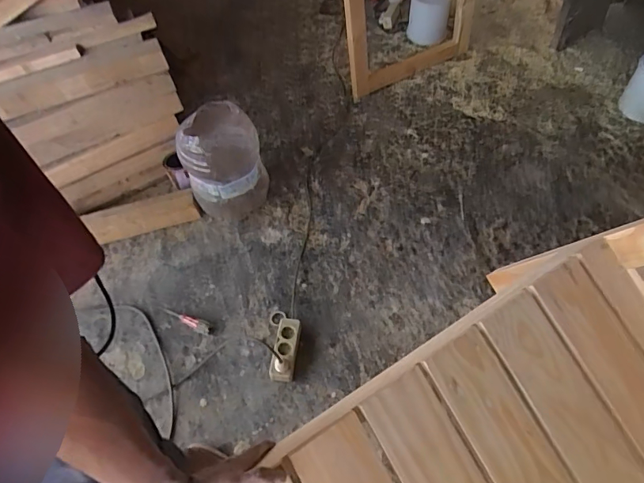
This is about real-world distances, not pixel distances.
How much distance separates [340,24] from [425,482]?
2.121 metres

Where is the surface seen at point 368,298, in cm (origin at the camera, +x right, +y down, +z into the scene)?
(13.5, 16.1, 129.8)

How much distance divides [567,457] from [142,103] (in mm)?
1510

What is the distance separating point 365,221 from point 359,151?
315 millimetres

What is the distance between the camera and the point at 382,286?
51.49 inches

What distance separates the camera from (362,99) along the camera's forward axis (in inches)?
69.96

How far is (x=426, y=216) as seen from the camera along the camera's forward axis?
1.436m

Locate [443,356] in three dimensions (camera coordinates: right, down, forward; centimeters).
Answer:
(16.4, 15.4, 60.5)

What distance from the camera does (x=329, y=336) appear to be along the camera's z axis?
1.245m

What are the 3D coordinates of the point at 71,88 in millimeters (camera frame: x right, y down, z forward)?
(-814, -504, 1474)

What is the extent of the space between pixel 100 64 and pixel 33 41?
21.8 centimetres

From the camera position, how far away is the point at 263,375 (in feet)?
3.926

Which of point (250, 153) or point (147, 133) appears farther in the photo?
point (147, 133)

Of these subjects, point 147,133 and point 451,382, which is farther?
point 147,133

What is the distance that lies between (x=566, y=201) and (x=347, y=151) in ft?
2.500

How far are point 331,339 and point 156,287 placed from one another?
56.0 centimetres

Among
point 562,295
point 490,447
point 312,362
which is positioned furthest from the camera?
point 312,362

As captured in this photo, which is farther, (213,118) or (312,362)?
(213,118)

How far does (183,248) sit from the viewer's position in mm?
1453

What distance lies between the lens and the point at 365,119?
1.740m

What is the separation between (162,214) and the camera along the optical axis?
1486 mm

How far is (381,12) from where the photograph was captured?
2148mm

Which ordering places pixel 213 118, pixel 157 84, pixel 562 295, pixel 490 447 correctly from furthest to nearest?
1. pixel 157 84
2. pixel 213 118
3. pixel 562 295
4. pixel 490 447
